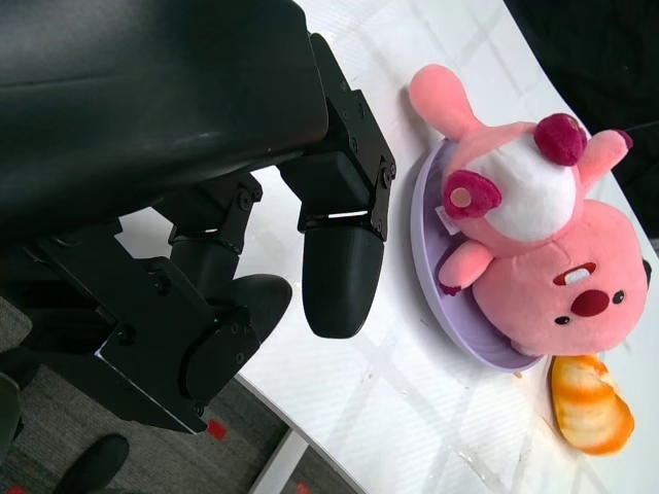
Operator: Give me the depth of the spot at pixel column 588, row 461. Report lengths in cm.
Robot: 40.5 cm.
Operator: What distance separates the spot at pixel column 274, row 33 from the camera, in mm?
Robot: 76 mm.
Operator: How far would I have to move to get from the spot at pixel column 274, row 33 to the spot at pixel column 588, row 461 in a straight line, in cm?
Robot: 49.4 cm.
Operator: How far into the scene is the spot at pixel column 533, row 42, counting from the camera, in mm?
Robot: 748 mm.
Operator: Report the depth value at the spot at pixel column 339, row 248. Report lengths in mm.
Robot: 121 mm.
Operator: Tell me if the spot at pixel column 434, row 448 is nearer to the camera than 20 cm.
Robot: No.
